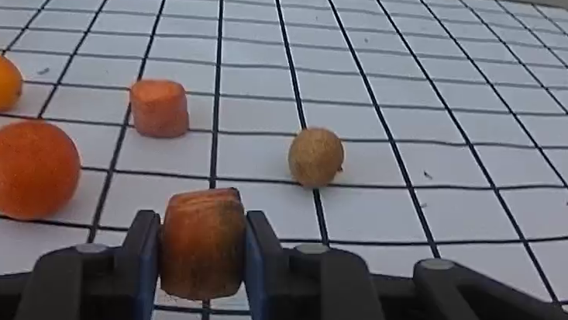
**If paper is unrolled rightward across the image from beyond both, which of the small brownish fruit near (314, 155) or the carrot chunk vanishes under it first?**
The carrot chunk.

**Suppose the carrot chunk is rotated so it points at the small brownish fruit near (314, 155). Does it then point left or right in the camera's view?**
Right.

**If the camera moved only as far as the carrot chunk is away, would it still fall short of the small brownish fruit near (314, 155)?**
Yes.

